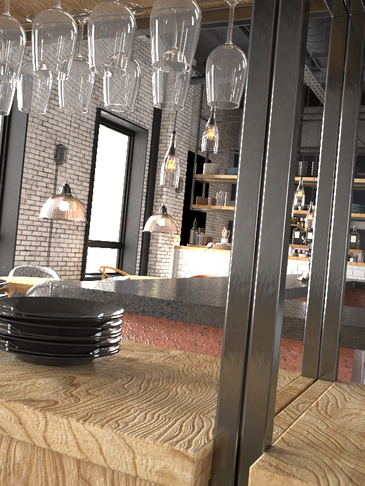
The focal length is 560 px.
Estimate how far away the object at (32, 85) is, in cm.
162.3
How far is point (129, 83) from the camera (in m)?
1.440
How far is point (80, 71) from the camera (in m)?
1.506
